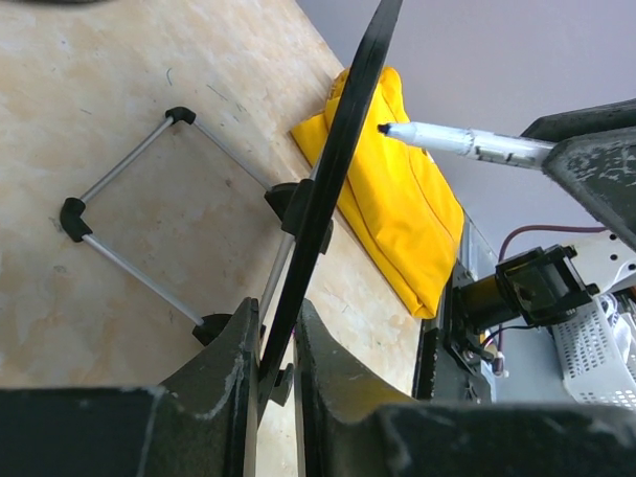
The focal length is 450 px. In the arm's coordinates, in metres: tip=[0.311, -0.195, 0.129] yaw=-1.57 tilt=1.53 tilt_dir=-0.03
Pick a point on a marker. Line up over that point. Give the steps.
Marker: pixel (489, 146)
Going straight down, the gripper lands at: (117, 403)
Gap right in the picture: about 0.033 m
Gap up in the picture: about 0.044 m
Picture right, in the arm's axes = (cos(yaw), sin(yaw)) = (cos(-1.57), sin(-1.57)) = (0.001, -1.000)
Picture up, in the arm's axes = (-sin(yaw), cos(yaw)) = (1.000, 0.001)
Move = gap right * picture right + gap up * picture up = 0.033 * (0.001, -1.000) + 0.044 * (1.000, 0.001) = (0.044, -0.033) m
Target = tip + move = (0.311, -0.195) + (0.044, -0.033) = (0.355, -0.228) m
Length of the move = sqrt(0.044^2 + (-0.033)^2) = 0.055 m
Lined up to begin with (within 0.02 m)? 0.055 >= 0.02, so no
